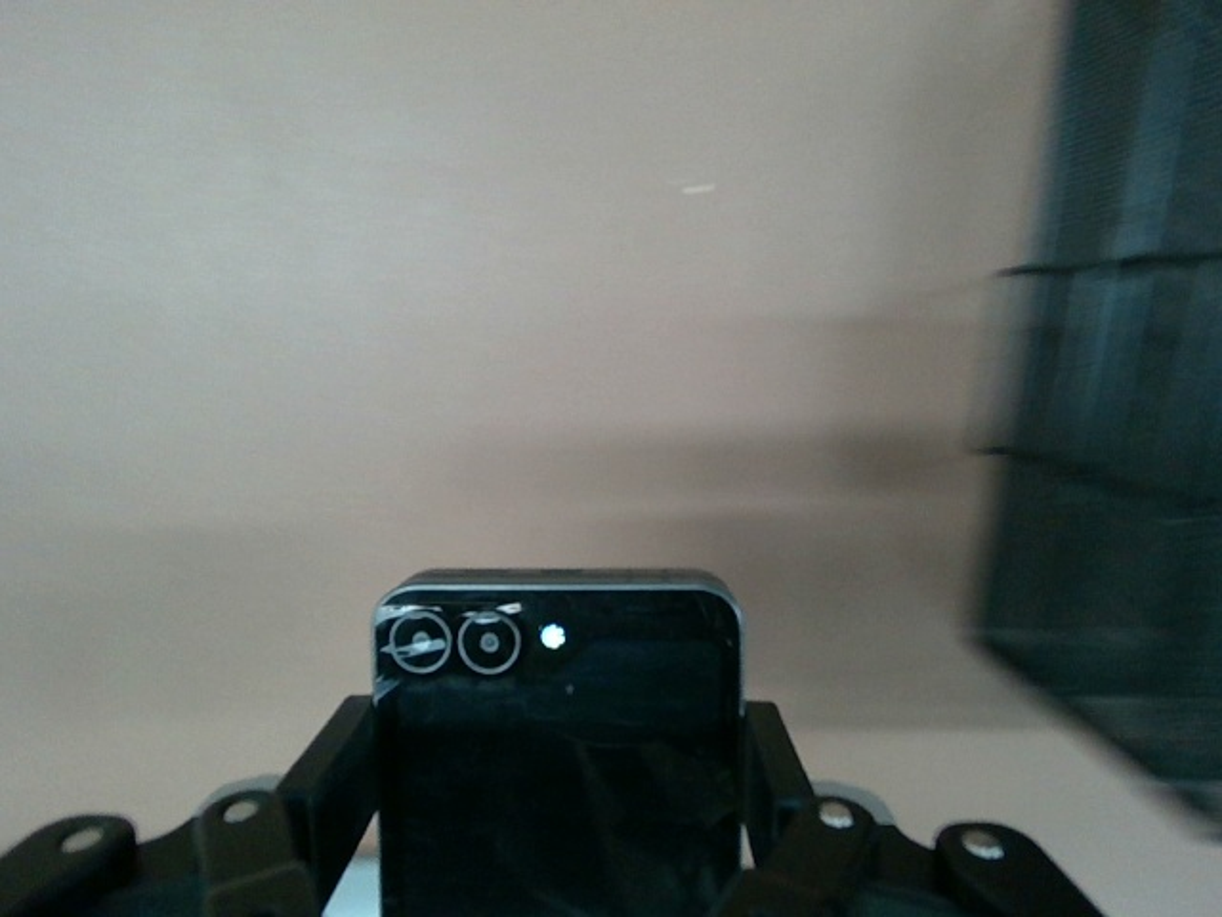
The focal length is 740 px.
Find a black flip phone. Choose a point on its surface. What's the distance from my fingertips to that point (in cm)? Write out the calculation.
Where the fingertips would meet: pixel (567, 730), depth ≈ 16.4 cm
Black flip phone: pixel (558, 707), depth ≈ 13.9 cm
Ahead = object depth - fingertip depth = 13.9 - 16.4 = -2.5 cm
Right of the fingertips ≈ 0.0 cm
Down from the fingertips ≈ -1.3 cm
Total distance = √(ahead² + right² + down²) = √((-2.5)² + 0.0² + (-1.3)²) = 2.8 cm
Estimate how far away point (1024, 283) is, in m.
0.36
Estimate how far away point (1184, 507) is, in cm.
24.9
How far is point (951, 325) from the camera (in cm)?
35.9
